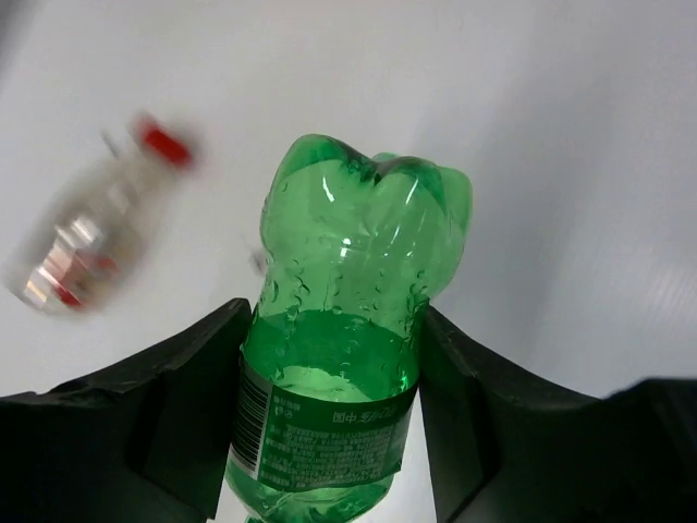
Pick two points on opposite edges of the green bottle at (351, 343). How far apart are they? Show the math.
Physical size ≈ 4.9 cm
Endpoints: (254, 320), (417, 359)
Size in the image = √((417 - 254)² + (359 - 320)²) = 168 px
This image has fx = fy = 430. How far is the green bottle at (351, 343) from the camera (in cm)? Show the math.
Depth = focal length × physical size / size in the image = 430 × 4.9 / 168 = 12.5 cm
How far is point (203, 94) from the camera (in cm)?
33.6
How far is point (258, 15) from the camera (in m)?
0.335
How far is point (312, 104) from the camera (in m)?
0.315
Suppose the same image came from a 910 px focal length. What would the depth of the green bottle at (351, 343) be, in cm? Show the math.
Depth = focal length × physical size / size in the image = 910 × 4.9 / 168 = 26.5 cm
